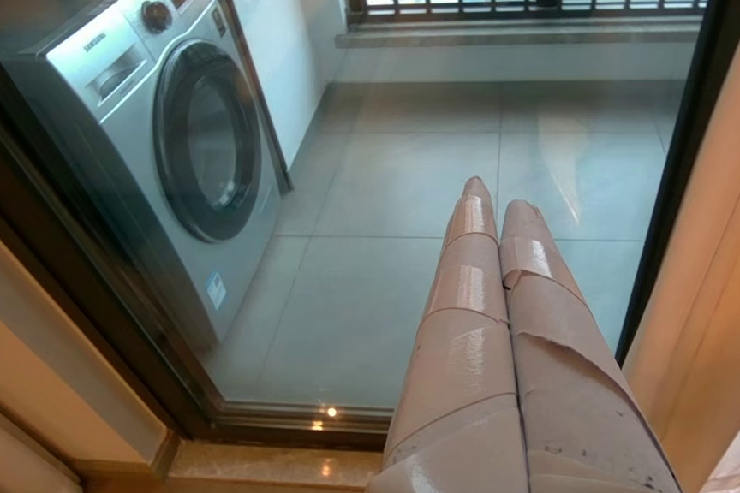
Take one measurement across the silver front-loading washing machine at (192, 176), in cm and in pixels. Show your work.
Real size ≈ 44.9 cm
Opposite edges: (94, 2), (251, 279)
Apparent size = √((251 - 94)² + (279 - 2)²) = 318 px
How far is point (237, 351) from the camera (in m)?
1.09
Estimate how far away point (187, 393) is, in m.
1.14
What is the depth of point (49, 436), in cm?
111.9
